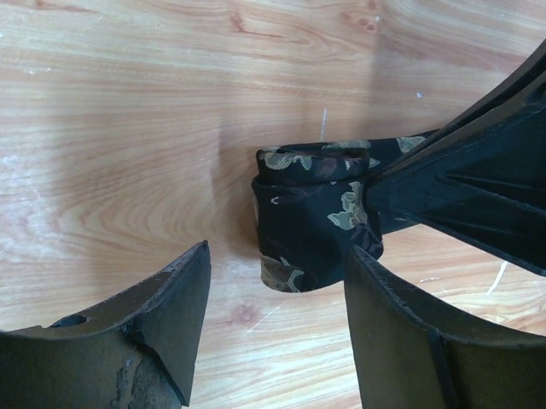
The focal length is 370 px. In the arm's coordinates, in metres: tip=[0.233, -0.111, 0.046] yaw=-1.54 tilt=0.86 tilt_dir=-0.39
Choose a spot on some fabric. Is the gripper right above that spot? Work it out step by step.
Fabric: at (315, 217)
Spot straight below the gripper: (274, 249)
Gap right in the image ≈ 0.013 m
Gap up in the image ≈ 0.015 m
Image right, in the arm's axes = (cos(yaw), sin(yaw)) = (cos(-1.54), sin(-1.54)) = (0.031, -1.000)
Image up, in the arm's axes = (-sin(yaw), cos(yaw)) = (1.000, 0.031)
Move = gap right × image right + gap up × image up = 0.013 × (0.031, -1.000) + 0.015 × (1.000, 0.031) = (0.015, -0.013) m
Goal = tip + move = (0.233, -0.111) + (0.015, -0.013) = (0.248, -0.124) m
Length of the move = √(0.015² + (-0.013)²) = 0.01985 m
Lined up (within 0.02 m)? 0.01985 < 0.02, so yes
